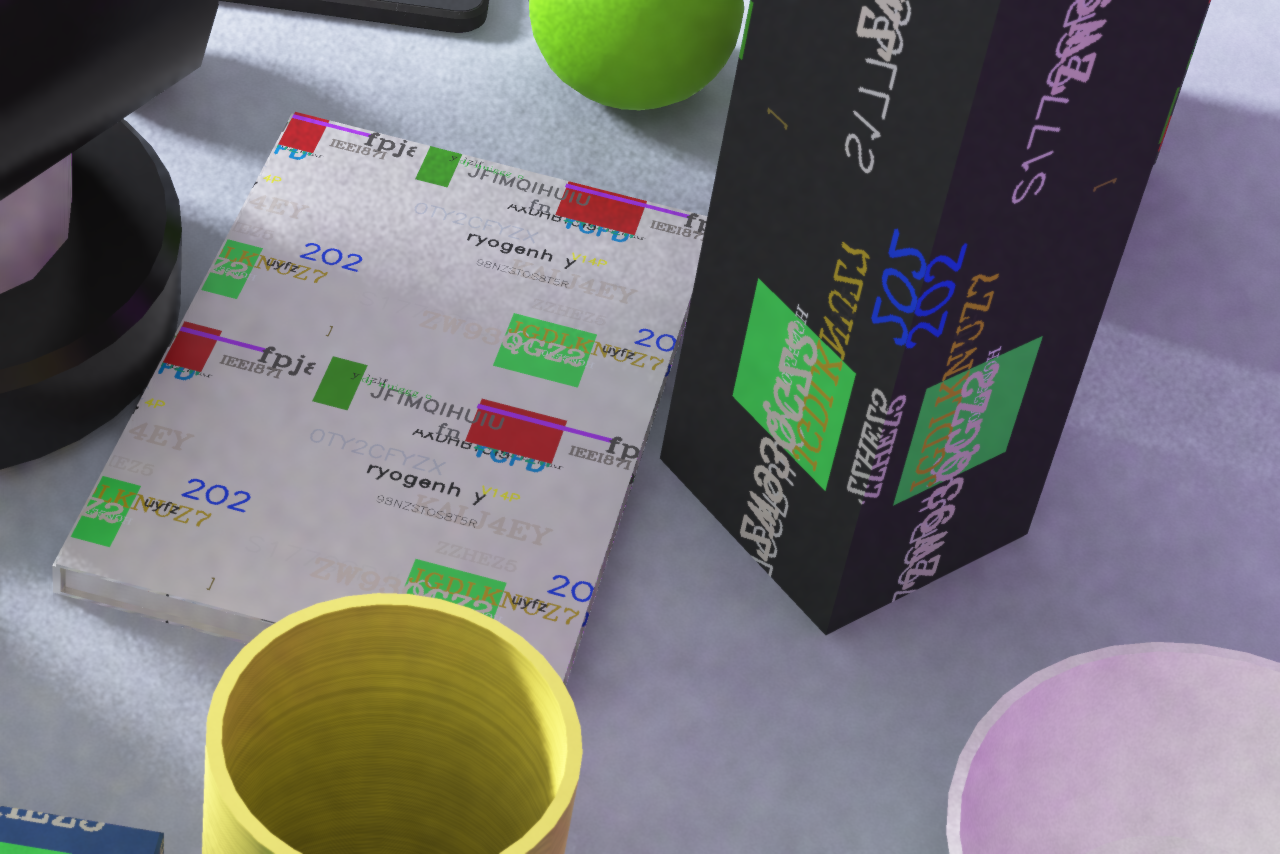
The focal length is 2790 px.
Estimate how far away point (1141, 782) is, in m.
0.673
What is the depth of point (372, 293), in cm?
76.0
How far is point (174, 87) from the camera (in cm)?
82.8
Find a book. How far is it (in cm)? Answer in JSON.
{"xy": [395, 397], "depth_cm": 73.4}
